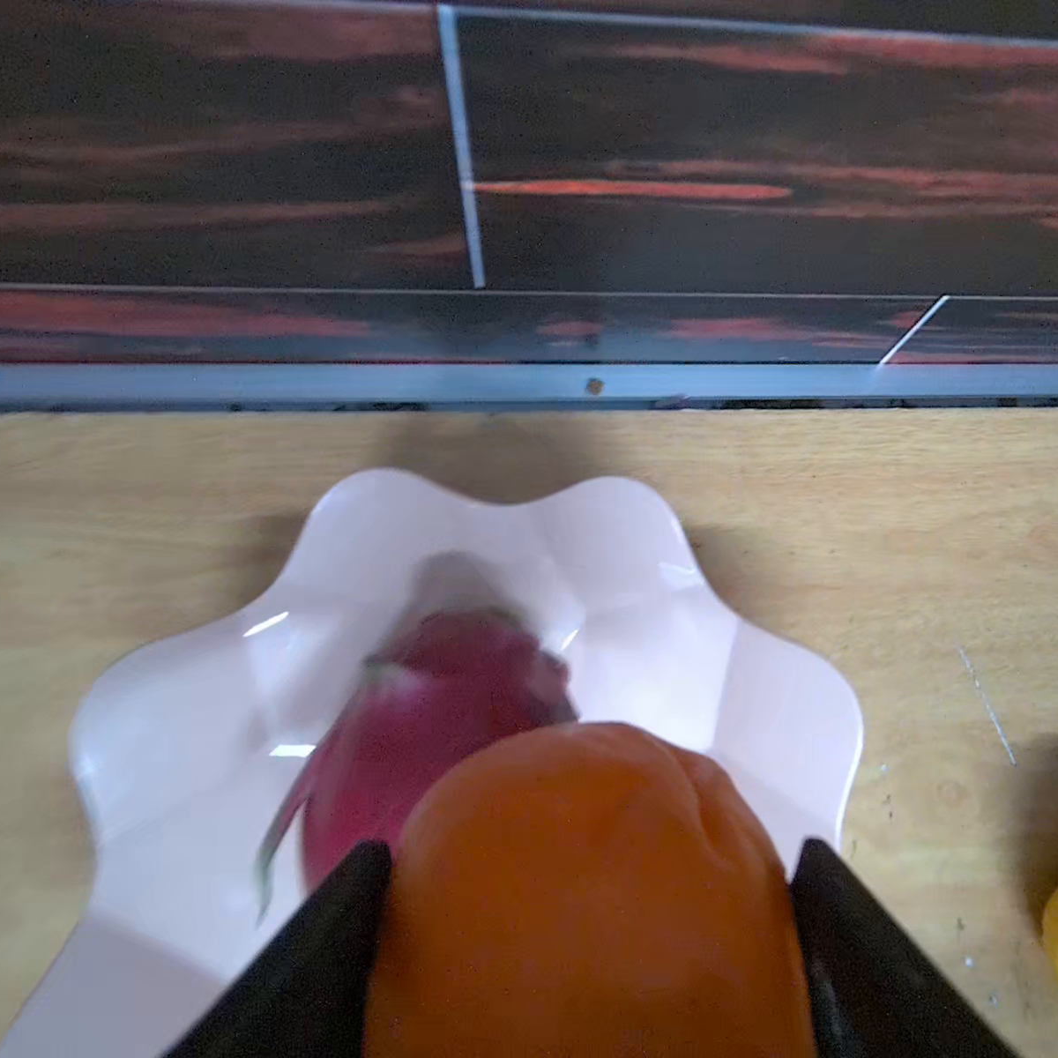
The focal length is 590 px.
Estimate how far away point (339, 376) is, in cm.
28.8
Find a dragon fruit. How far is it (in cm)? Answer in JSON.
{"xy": [461, 685], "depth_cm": 17.0}
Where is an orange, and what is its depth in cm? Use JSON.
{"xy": [590, 912], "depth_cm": 7.0}
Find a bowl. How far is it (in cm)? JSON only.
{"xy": [202, 721], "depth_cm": 18.5}
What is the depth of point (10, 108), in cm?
16.5
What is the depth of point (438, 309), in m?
0.254
